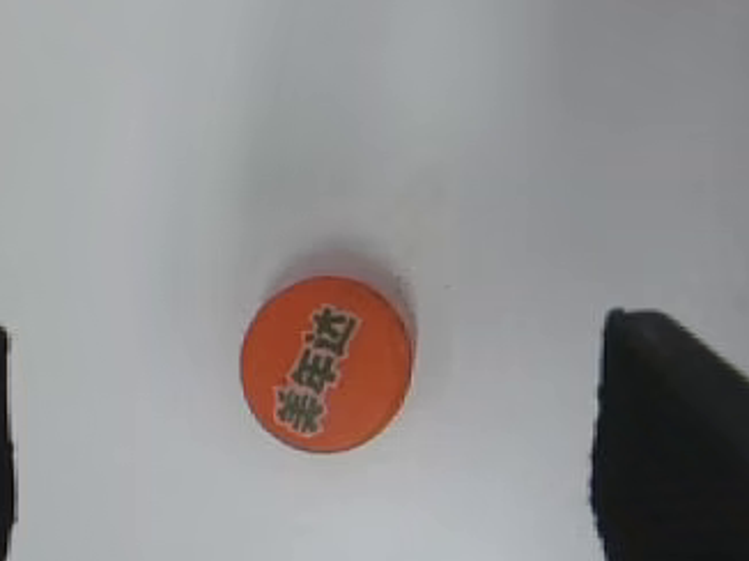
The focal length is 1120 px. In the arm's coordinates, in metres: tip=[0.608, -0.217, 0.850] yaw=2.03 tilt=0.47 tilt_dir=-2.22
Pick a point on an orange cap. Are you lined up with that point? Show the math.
Orange cap: at (325, 350)
Where the gripper would land: (390, 317)
Gap right in the image ≈ -0.010 m
Gap up in the image ≈ -0.005 m
Image right, in the arm's axes = (cos(yaw), sin(yaw)) = (cos(2.03), sin(2.03)) = (-0.443, 0.896)
Image up, in the arm's axes = (-sin(yaw), cos(yaw)) = (-0.896, -0.443)
Move = gap right × image right + gap up × image up = -0.010 × (-0.443, 0.896) + (-0.005) × (-0.896, -0.443) = (0.009, -0.007) m
Target = tip + move = (0.608, -0.217) + (0.009, -0.007) = (0.617, -0.224) m
Length of the move = √(0.009² + (-0.007)²) = 0.011 m
Lined up (within 0.02 m)? 0.011 < 0.02, so yes
